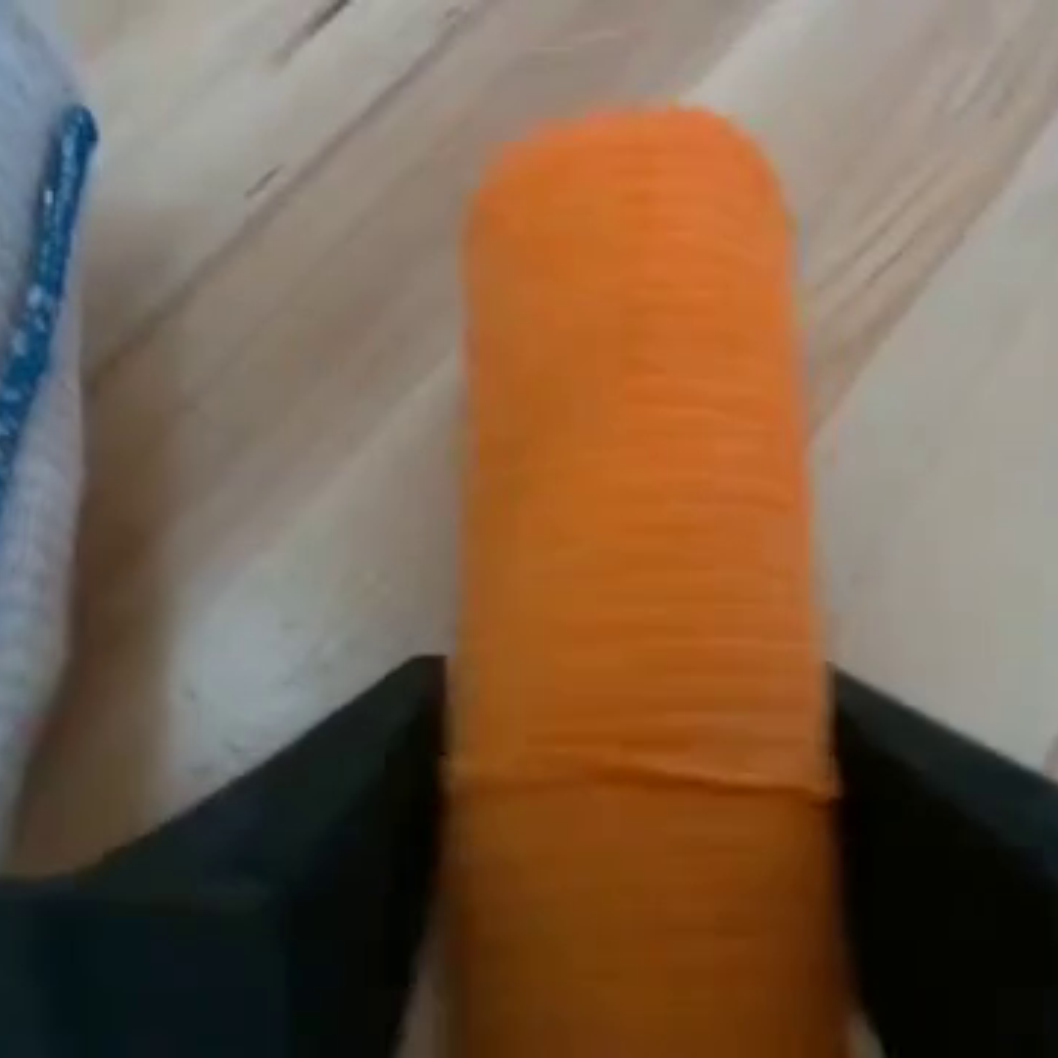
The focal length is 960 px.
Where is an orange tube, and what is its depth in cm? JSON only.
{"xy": [639, 765], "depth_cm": 7.7}
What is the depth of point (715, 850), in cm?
7.6
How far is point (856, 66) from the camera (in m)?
0.117
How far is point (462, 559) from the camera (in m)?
0.092
